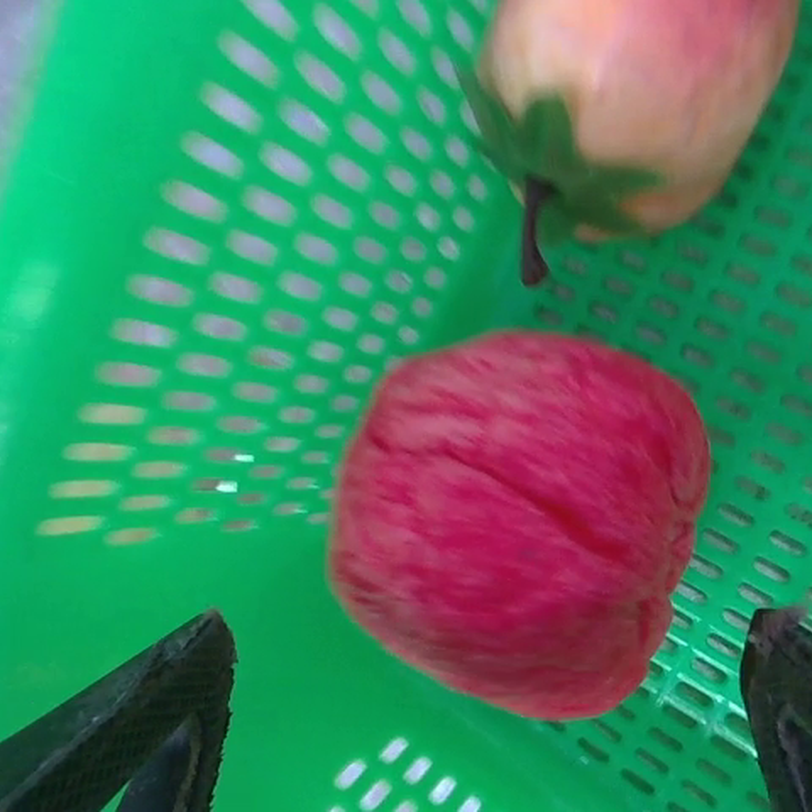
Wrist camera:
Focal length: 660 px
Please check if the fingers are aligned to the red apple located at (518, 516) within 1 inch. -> Yes.
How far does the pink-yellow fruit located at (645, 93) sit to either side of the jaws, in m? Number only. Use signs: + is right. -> +0.022
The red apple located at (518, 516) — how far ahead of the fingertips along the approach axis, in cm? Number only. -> 1.5
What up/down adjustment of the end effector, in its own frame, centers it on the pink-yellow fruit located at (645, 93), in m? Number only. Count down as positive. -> -0.072
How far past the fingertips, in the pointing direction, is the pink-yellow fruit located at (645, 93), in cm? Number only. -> 3.5
